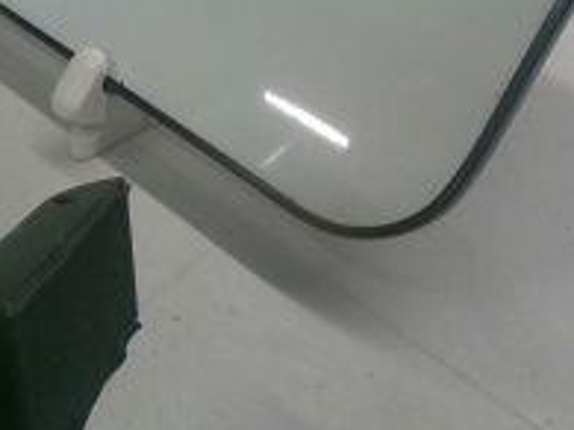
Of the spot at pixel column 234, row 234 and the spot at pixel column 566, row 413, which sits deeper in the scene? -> spot at pixel column 234, row 234
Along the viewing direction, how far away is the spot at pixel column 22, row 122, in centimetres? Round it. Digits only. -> 22
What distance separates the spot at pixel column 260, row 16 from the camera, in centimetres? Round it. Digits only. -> 17
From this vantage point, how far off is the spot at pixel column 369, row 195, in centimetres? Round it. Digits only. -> 16
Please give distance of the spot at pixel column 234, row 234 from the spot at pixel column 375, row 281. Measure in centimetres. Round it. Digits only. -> 4
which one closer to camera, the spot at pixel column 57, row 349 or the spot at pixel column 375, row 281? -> spot at pixel column 57, row 349
